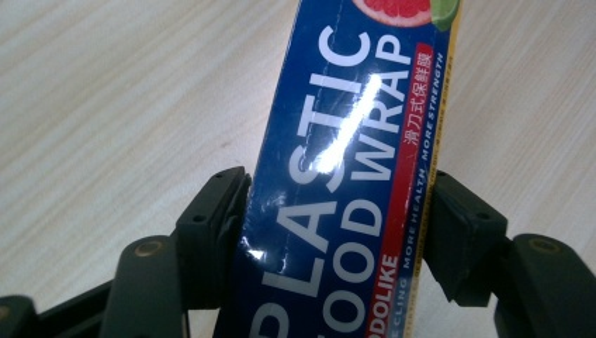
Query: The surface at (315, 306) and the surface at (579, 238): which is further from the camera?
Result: The surface at (579, 238).
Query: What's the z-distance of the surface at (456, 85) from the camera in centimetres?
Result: The depth is 14.7cm.
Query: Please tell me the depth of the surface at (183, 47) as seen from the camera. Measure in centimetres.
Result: It's roughly 13.1cm from the lens.
